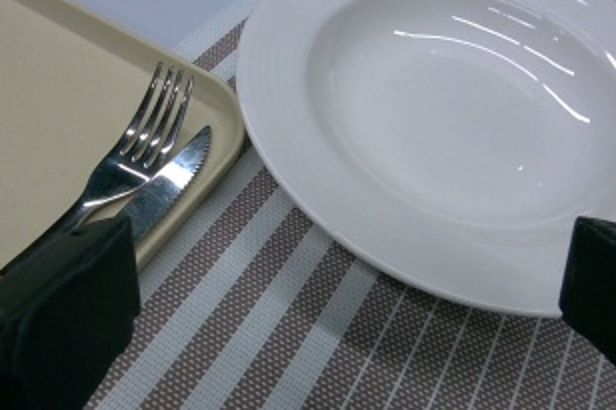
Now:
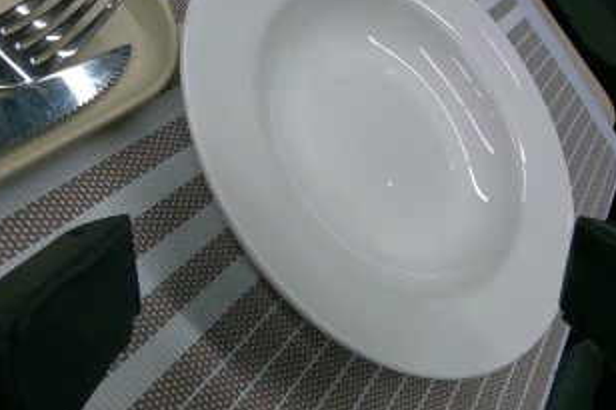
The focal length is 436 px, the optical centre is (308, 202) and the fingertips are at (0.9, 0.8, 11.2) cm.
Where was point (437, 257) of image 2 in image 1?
[554, 196]
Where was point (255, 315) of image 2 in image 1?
[384, 309]
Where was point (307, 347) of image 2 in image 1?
[446, 326]
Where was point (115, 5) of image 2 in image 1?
[186, 99]
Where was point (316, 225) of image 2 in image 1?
[409, 208]
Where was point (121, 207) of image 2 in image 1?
[240, 251]
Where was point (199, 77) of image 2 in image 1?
[259, 121]
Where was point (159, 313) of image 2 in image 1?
[297, 329]
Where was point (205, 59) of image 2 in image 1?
[260, 105]
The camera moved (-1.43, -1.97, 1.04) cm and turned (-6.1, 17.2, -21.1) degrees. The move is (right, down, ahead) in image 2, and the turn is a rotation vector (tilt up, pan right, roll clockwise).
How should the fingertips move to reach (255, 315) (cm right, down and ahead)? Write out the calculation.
Match in image 1: (384, 309)
Lens distortion: small
Without the rotation = (384, 309) rotated by (6.1, -17.2, 21.1) degrees = (220, 258)
Parallax in y = 258 - 315 = -57 px
Pixels from centre = 258 - 202 = 56 px
Depth = (focal length * move down - pixels from centre * move ahead) / parallax = (436 * (-1.97) - 56 * 1.04) / (-57) = (-858.92 - 58.24) / (-57) = -917.16 / (-57) = 16.1 cm
Right of the camera = (x - centre x) * depth / focal length = (255 - 308) * 16.1 / 436 = -2.0 cm
Down from the camera = (y - centre y) * depth / focal length = (315 - 202) * 16.1 / 436 = 4.2 cm
Offset = (right, down, depth) - fingertips = (-2.0, 4.2, 16.1) - (0.9, 0.8, 11.2) = (-2.9, 3.4, 4.9) cm
If I closed now, would that point be between the fingertips? no
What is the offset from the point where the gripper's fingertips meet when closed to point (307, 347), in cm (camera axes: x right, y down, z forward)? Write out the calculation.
Match in image 1: (446, 326)
Lens distortion: small
Without the rotation = (446, 326) rotated by (6.1, -17.2, 21.1) degrees = (270, 290)
Parallax in y = 290 - 347 = -57 px
Pixels from centre = 290 - 202 = 88 px
Depth = (focal length * move down - pixels from centre * move ahead) / parallax = (436 * (-1.97) - 88 * 1.04) / (-57) = (-858.92 - 91.52) / (-57) = -950.44 / (-57) = 16.7 cm
Right of the camera = (x - centre x) * depth / focal length = (307 - 308) * 16.7 / 436 = 0.0 cm
Down from the camera = (y - centre y) * depth / focal length = (347 - 202) * 16.7 / 436 = 5.6 cm
Offset = (right, down, depth) - fingertips = (0.0, 5.6, 16.7) - (0.9, 0.8, 11.2) = (-0.9, 4.8, 5.5) cm
If I closed now, would that point be between the fingertips? no
